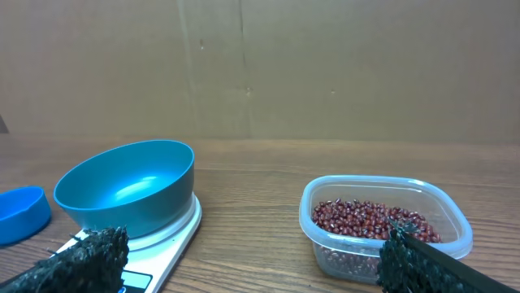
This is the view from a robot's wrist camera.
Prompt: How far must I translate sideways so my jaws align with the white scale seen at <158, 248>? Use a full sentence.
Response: Seen from the wrist camera, the white scale is offset from the fingertips by 121 millimetres left.

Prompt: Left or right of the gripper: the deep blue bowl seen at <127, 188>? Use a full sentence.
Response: In this image, the deep blue bowl seen at <127, 188> sits on the gripper's left.

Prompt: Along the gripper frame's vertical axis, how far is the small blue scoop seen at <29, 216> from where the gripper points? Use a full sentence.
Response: The up/down move of the end effector in its own frame that lines it up with the small blue scoop seen at <29, 216> is 178 millimetres down.

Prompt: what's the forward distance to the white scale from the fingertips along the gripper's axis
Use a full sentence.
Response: The forward distance from the fingertips along the gripper's pointing direction to the white scale is 163 millimetres.

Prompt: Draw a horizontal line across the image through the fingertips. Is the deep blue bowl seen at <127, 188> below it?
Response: No.

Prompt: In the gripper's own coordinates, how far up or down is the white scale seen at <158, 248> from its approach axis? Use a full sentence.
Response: The gripper's vertical error to the white scale seen at <158, 248>, expressed in its own frame, is 173 millimetres down.

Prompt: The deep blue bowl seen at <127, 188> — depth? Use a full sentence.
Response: The estimated depth of the deep blue bowl seen at <127, 188> from the camera is 402 millimetres.

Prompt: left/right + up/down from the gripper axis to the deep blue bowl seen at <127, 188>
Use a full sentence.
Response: The alignment correction needed for the deep blue bowl seen at <127, 188> in gripper coordinates is 202 millimetres left and 156 millimetres down.

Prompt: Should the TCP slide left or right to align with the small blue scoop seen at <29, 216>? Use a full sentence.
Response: The lateral correction needed for the small blue scoop seen at <29, 216> is to the left.

